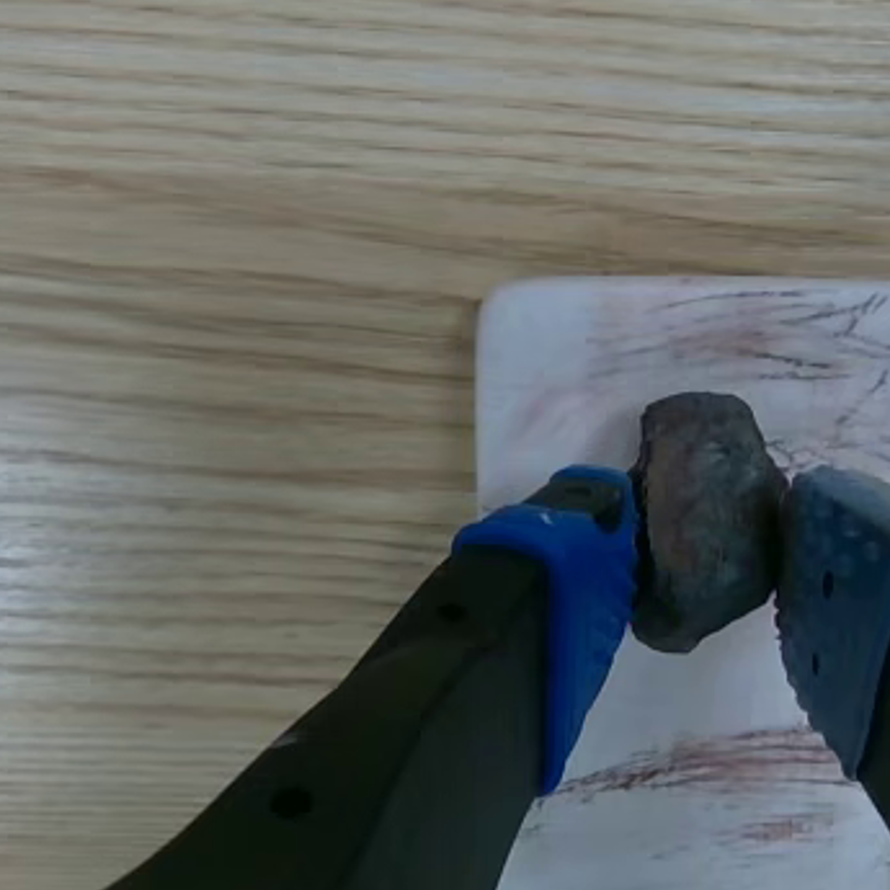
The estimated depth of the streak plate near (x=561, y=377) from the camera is 12 cm.
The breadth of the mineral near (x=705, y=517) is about 2 cm.
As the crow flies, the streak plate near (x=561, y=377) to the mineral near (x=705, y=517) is 3 cm.
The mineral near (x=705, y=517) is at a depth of 13 cm.
